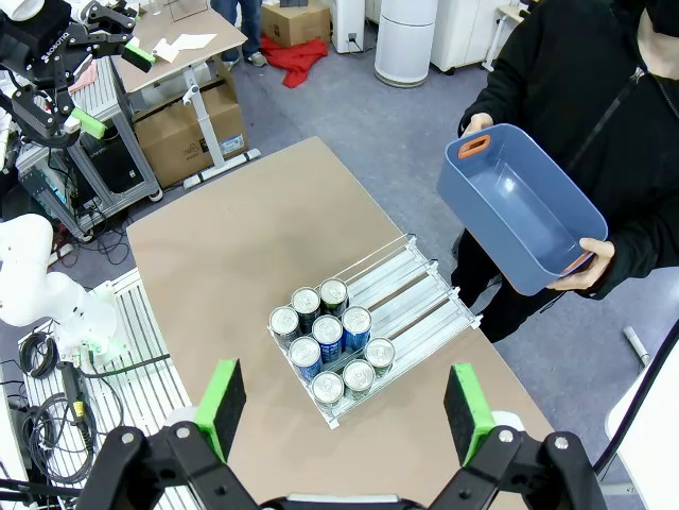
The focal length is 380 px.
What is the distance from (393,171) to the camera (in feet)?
7.032

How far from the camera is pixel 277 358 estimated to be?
0.751 metres

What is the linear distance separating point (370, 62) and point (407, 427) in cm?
271.6

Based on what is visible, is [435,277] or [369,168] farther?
[369,168]

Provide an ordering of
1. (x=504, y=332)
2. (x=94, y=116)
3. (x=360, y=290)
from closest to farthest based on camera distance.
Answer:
1. (x=360, y=290)
2. (x=504, y=332)
3. (x=94, y=116)

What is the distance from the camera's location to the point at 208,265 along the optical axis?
0.855m

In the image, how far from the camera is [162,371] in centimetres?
86.5

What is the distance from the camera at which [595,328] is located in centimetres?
170.8

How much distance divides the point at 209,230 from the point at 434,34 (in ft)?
7.661

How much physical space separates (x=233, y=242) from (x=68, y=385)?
591 mm

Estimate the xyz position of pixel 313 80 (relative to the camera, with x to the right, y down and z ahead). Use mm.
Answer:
(-172, -1336, 2551)

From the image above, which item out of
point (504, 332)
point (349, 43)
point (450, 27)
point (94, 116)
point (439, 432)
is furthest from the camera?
point (349, 43)

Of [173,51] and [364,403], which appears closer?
[364,403]

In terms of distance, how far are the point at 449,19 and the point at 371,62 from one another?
72.4 cm

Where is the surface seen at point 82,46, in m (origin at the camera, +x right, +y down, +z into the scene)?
(-0.247, -0.211, 0.265)

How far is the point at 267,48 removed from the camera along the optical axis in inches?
104.79

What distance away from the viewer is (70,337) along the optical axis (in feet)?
2.589

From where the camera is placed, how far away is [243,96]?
8.178ft

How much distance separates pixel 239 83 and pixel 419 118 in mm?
1353

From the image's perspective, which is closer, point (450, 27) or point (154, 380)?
point (154, 380)

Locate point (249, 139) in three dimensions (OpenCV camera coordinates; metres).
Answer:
(-0.548, -0.781, 2.267)

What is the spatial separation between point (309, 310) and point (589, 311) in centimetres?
179.8

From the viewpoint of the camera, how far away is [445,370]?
0.734 m
